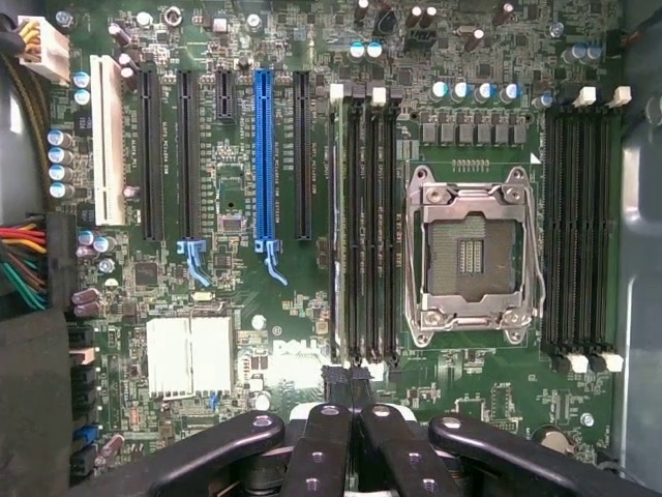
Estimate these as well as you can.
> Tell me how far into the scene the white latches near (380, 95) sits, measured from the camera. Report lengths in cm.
~21.0 cm.
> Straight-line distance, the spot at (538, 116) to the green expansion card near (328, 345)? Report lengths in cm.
No green expansion card visible.
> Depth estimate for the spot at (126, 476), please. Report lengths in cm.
~7.7 cm.
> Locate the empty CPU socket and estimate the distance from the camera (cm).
(470, 255), 23.5 cm
